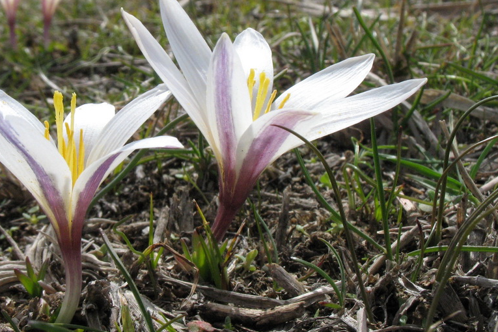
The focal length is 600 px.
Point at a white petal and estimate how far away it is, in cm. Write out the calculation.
Location: (226, 101)
Endpoints: (224, 33), (228, 167)
Size in pixels = sqrt((228 - 224)**2 + (167 - 33)**2) = 134 px
Physical size ~ 2.6 cm
Depth = focal length * physical size / size in pixels = 600 * 2.6 / 134 = 11.6 cm
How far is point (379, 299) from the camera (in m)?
0.133
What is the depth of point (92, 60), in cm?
28.9
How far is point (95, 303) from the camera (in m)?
0.133
